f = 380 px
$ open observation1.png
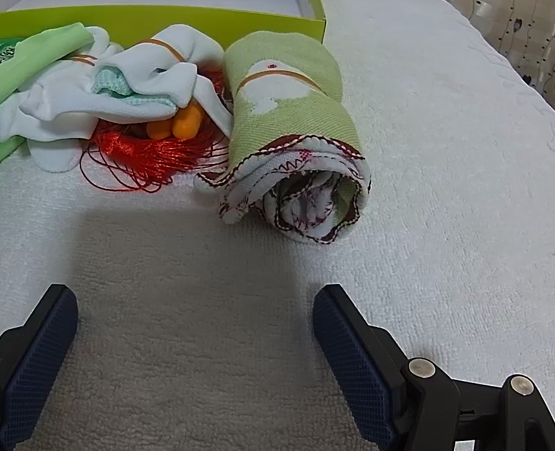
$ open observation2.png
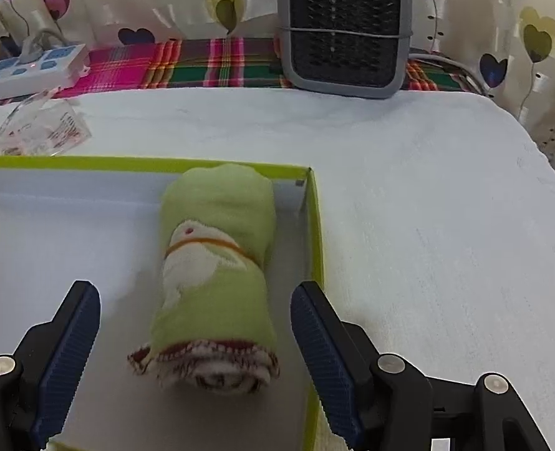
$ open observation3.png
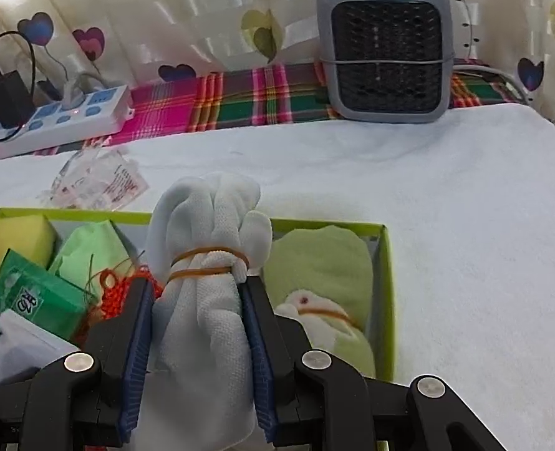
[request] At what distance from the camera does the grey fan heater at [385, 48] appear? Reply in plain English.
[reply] The depth of the grey fan heater at [385, 48] is 0.285 m.
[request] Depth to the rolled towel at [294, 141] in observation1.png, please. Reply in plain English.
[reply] Along the camera's viewing axis, the rolled towel at [294, 141] in observation1.png is 0.106 m out.
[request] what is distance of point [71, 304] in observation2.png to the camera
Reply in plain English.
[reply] The camera is separated from point [71, 304] in observation2.png by 0.092 m.
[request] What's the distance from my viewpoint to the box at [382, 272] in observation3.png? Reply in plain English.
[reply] Seen from the camera, the box at [382, 272] in observation3.png lies at a depth of 0.191 m.
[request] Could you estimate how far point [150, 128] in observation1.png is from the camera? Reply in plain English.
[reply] The z-distance from the camera to point [150, 128] in observation1.png is 0.146 m.
